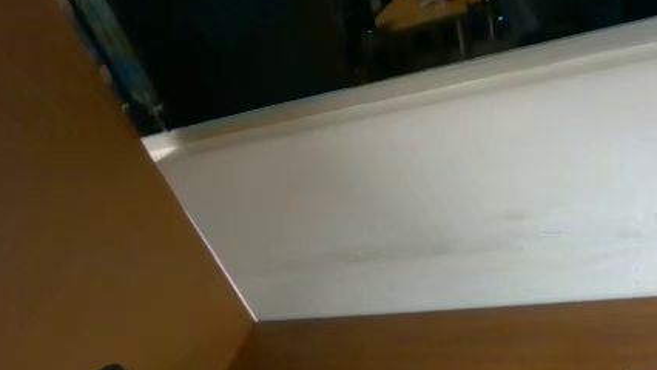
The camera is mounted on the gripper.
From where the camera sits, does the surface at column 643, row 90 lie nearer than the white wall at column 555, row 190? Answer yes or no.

Yes

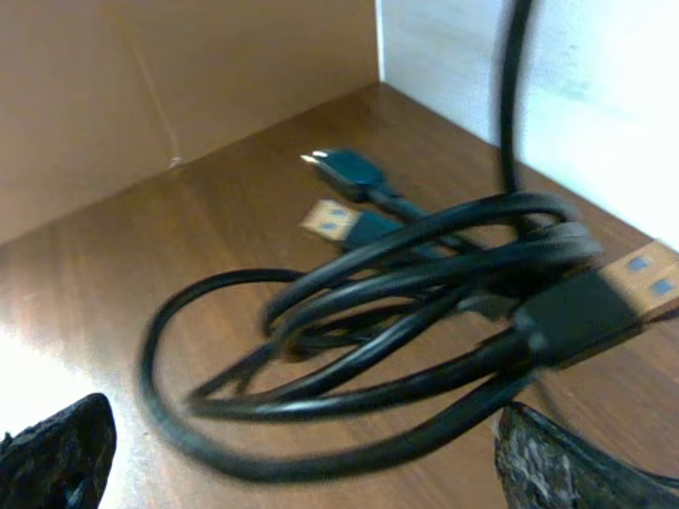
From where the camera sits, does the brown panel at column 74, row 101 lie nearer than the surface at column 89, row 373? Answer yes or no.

No

